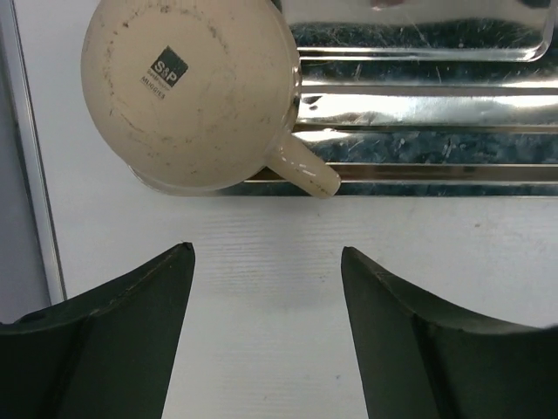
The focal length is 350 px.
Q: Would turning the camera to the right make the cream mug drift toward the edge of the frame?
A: Yes
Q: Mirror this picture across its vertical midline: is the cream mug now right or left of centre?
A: Right
